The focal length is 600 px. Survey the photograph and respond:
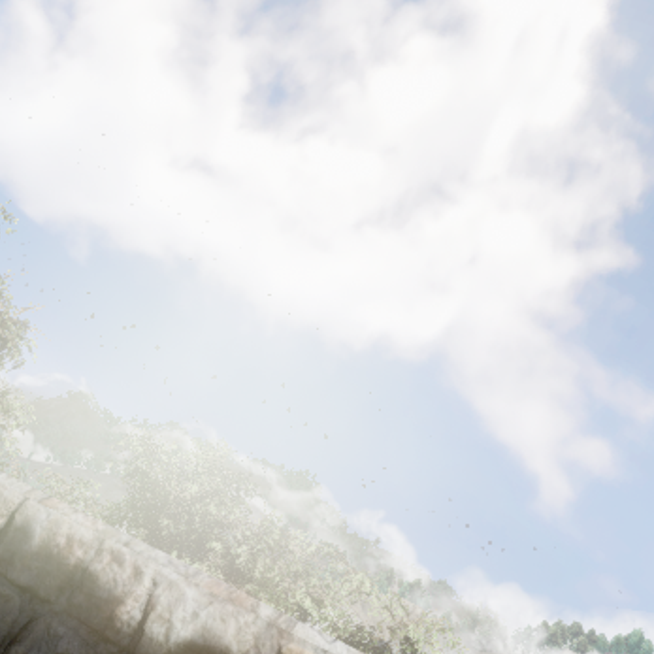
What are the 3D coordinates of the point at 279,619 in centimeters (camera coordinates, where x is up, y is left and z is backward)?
(-130, 23, -276)

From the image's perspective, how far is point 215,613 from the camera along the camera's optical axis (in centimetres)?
277

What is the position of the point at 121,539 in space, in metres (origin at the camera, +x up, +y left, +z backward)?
(-1.10, 1.08, -3.07)

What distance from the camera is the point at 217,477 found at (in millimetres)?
14518

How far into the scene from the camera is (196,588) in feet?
9.33

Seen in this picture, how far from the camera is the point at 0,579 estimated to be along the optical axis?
9.77 ft

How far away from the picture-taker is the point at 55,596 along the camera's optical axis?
289cm

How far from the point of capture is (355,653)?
266cm

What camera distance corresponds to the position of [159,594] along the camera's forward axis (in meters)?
2.85

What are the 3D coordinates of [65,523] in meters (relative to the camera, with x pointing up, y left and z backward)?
(-1.05, 1.42, -3.14)

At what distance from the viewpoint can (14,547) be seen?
308 cm

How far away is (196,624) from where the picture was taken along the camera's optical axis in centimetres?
274
